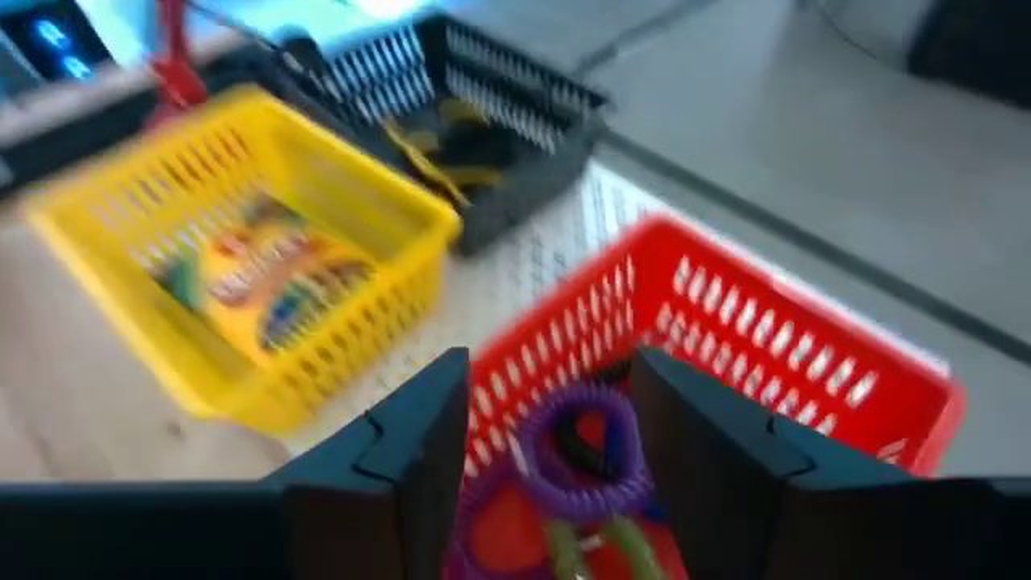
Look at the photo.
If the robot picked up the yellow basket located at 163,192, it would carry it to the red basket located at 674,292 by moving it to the right in the frame.
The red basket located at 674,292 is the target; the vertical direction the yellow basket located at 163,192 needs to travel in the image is down.
